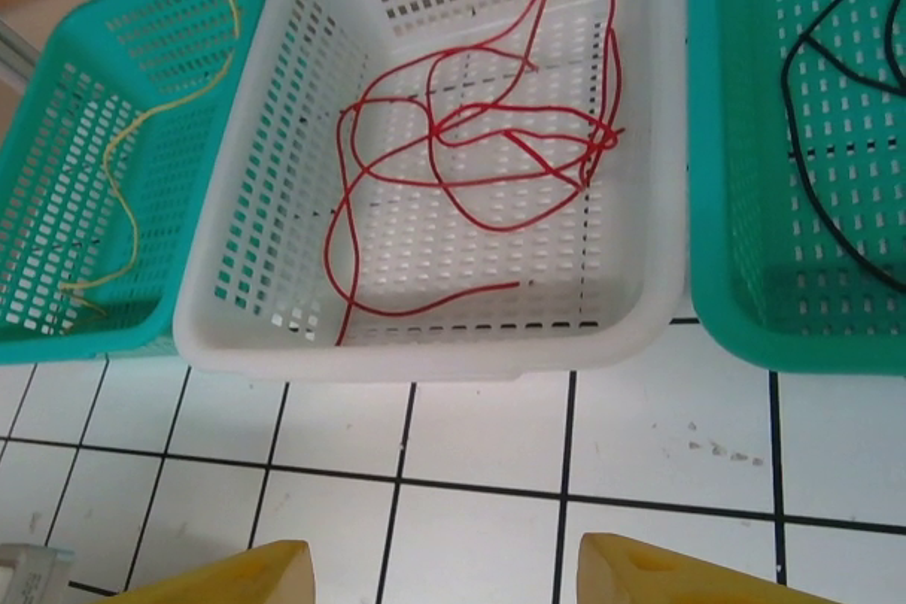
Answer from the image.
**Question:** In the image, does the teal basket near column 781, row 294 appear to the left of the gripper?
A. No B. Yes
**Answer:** A

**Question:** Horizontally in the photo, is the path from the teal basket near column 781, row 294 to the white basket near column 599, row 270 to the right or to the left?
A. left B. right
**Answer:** A

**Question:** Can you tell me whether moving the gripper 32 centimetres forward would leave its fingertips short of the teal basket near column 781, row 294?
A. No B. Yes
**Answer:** A

